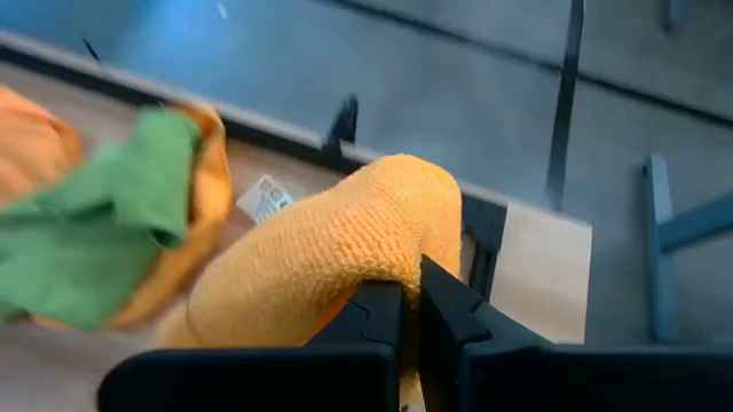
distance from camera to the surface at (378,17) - 1.8 m
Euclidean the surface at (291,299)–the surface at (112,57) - 1.9 m
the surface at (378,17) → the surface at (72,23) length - 1.4 m
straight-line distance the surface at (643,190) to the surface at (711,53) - 1.1 m
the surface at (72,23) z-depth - 1.6 m
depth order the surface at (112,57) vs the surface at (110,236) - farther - the surface at (112,57)
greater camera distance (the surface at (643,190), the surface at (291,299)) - the surface at (643,190)
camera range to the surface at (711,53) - 2.0 m
